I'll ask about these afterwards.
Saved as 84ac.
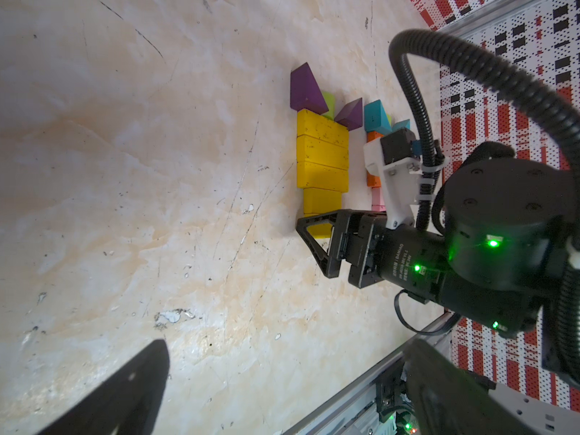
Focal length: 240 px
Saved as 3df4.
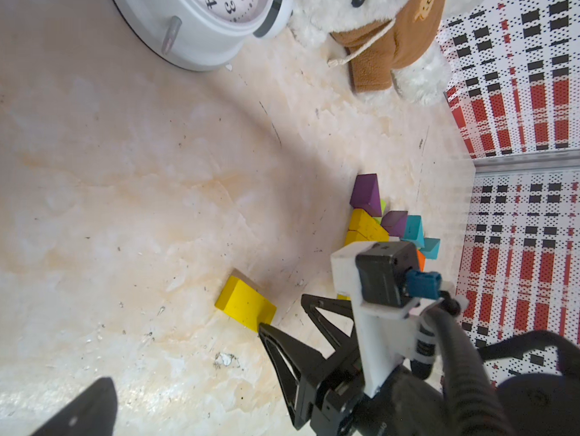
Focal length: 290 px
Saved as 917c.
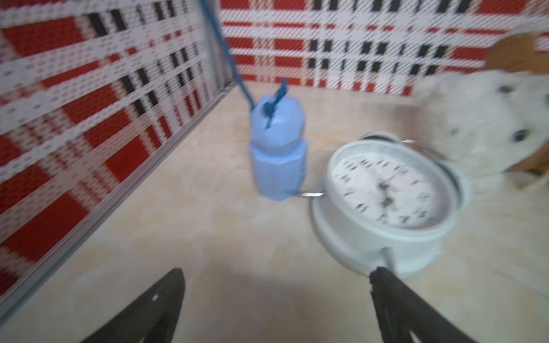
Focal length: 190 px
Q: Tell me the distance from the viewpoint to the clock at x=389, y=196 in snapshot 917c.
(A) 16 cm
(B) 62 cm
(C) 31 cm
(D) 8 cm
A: (A) 16 cm
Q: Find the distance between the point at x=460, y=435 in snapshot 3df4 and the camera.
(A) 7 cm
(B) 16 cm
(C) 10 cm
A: (A) 7 cm
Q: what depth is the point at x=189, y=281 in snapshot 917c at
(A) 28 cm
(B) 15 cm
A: (B) 15 cm
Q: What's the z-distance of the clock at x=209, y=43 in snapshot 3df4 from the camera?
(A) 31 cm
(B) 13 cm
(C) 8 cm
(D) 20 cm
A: (D) 20 cm
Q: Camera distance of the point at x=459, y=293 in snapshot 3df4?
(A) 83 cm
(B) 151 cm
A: (A) 83 cm
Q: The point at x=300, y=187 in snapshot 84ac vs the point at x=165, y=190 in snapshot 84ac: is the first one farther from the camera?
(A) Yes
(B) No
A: (A) Yes
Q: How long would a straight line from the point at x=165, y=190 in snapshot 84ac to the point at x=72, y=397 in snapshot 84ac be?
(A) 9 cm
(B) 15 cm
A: (B) 15 cm
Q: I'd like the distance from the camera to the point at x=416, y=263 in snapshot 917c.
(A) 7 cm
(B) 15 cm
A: (B) 15 cm
